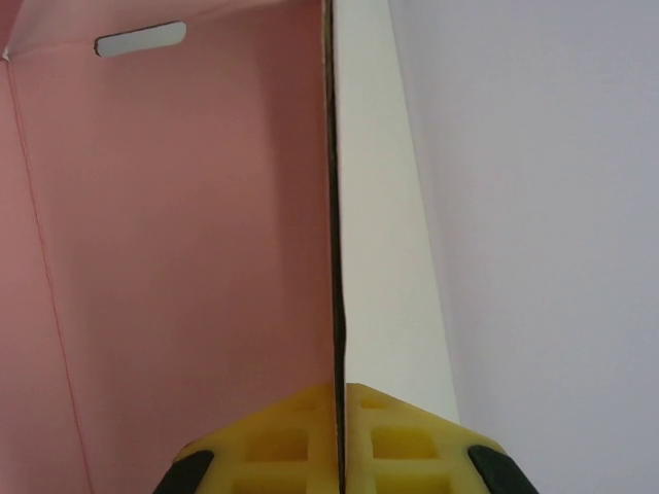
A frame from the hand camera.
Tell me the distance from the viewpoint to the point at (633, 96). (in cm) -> 35.6 cm
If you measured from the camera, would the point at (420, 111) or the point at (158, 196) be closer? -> the point at (158, 196)
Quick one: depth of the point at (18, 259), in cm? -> 14.6 cm
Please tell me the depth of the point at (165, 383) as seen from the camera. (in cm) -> 16.5 cm
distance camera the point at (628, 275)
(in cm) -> 38.3 cm
